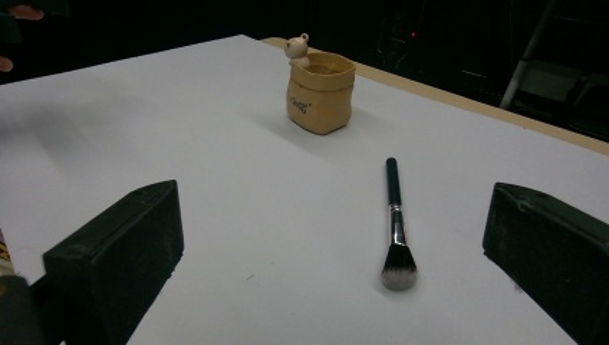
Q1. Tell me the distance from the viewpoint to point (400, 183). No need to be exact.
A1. Roughly 32 centimetres from the viewpoint.

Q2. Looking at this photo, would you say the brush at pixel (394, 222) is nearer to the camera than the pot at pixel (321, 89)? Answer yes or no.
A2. Yes.

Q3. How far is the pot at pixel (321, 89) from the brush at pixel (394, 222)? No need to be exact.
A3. I get 17 centimetres.

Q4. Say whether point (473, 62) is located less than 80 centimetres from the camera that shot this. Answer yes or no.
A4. No.

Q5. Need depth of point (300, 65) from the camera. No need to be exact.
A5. It's 36 centimetres away.

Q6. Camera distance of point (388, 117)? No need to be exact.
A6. Close to 43 centimetres.

